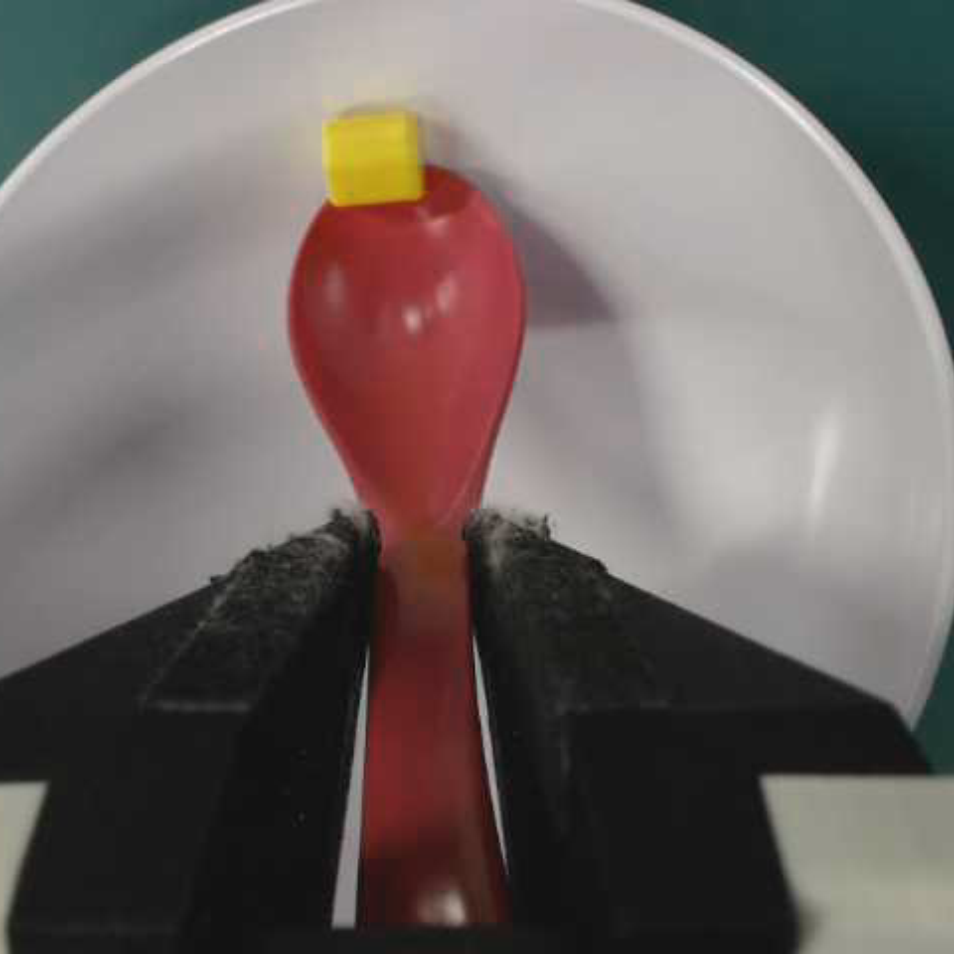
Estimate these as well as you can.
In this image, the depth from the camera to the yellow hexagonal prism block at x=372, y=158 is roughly 196 millimetres.
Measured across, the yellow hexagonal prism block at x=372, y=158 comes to 15 millimetres.
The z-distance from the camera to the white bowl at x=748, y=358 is 207 millimetres.
